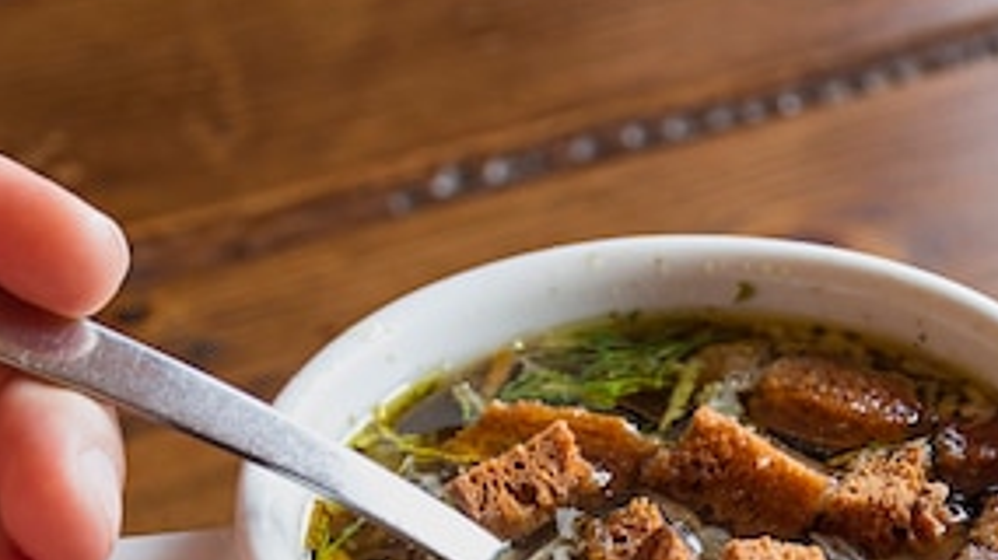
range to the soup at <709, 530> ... 49 cm
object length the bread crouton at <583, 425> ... 3 cm
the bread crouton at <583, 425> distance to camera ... 50 cm
